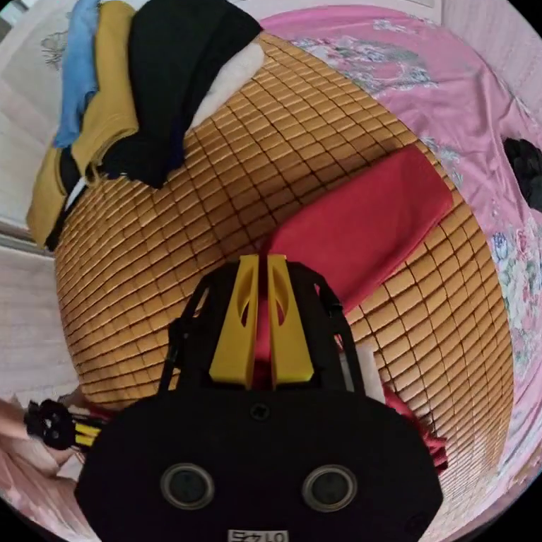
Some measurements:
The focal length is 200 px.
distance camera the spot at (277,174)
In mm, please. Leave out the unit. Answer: 283
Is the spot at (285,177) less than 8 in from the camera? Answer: No.
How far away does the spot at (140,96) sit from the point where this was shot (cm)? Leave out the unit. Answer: 17.8
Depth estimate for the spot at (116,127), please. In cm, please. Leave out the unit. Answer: 18.2
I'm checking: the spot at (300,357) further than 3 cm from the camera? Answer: Yes.
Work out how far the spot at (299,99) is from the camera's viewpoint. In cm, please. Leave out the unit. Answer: 29.1
